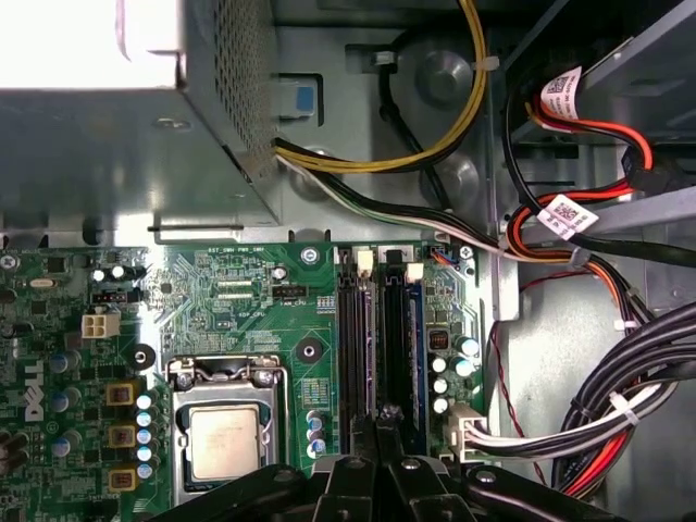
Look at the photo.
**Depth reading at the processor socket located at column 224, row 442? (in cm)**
around 18.8cm

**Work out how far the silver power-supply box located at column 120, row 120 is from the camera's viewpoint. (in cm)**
around 6.7cm

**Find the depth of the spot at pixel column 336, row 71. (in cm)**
around 21.3cm

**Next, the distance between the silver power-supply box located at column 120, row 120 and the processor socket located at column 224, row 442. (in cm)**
around 15.8cm

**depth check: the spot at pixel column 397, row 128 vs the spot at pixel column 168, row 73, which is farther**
the spot at pixel column 397, row 128

